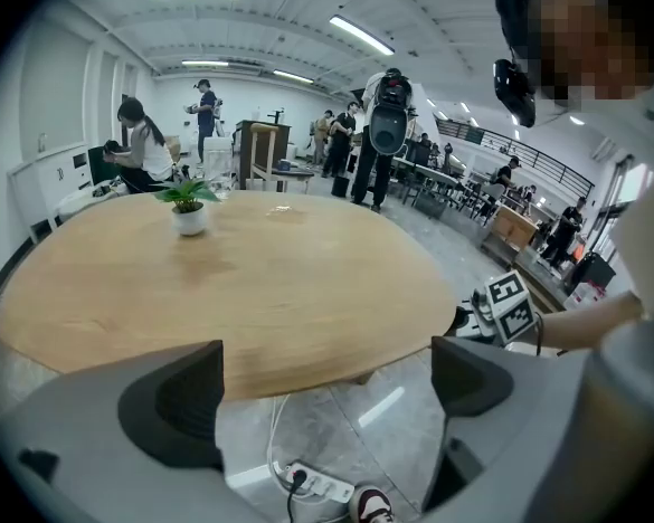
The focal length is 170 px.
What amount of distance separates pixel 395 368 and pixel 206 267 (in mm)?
704

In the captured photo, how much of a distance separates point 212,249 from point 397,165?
3784mm

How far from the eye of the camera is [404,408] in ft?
1.475

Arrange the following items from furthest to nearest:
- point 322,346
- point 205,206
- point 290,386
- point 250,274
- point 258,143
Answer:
point 258,143 > point 205,206 > point 250,274 > point 322,346 > point 290,386

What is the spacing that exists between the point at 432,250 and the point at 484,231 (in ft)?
5.037

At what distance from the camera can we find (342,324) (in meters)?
0.178

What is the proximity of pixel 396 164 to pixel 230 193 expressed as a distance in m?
3.600

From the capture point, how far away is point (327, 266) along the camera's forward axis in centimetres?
25.3

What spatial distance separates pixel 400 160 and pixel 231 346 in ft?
12.546

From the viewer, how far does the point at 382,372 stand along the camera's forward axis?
1.822 ft

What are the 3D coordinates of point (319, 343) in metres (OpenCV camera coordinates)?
(-0.008, 0.080, 0.155)

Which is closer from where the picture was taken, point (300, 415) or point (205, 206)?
point (205, 206)

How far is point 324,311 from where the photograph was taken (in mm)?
188

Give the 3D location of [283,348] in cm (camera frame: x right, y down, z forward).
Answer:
(-4.0, 8.0, 14.4)

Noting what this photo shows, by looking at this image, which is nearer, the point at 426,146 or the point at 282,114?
the point at 282,114

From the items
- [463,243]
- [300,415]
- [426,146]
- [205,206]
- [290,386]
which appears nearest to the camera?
[290,386]

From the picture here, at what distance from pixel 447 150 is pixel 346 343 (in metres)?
3.931

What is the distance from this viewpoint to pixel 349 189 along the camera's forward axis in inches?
103.46

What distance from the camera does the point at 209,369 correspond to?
0.269 ft

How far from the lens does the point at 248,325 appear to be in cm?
15.3

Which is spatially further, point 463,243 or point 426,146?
point 426,146

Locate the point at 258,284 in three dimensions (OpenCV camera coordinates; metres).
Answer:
(-0.083, 0.028, 0.197)

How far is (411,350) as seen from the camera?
0.540 feet
